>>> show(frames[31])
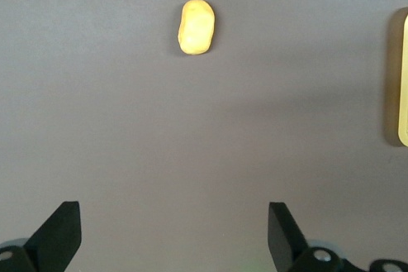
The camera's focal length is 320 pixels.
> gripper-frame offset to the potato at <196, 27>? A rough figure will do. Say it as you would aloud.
Right by one inch, up by six inches and forward by fifteen inches.
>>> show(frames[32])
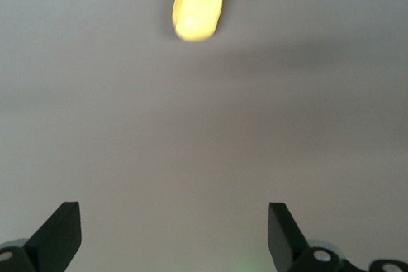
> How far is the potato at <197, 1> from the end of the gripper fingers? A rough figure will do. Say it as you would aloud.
Ten inches.
